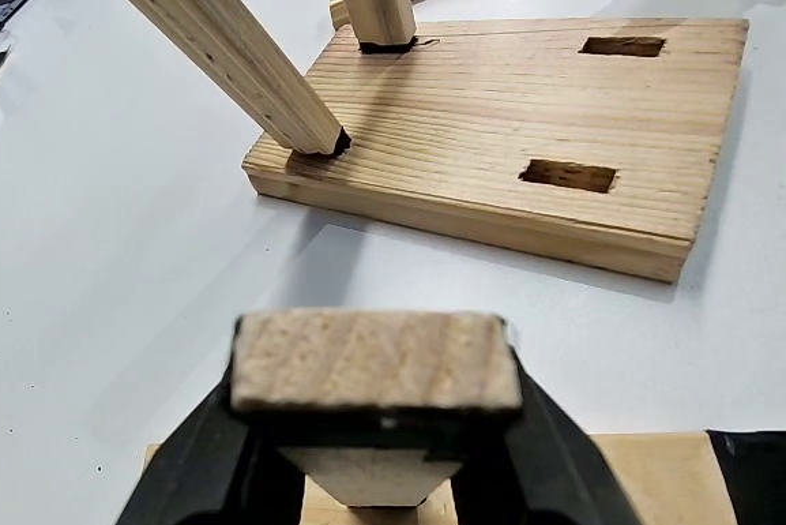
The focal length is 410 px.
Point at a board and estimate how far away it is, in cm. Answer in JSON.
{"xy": [563, 137], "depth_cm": 19.0}
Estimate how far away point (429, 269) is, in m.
0.204
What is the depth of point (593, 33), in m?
0.218
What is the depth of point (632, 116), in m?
0.185
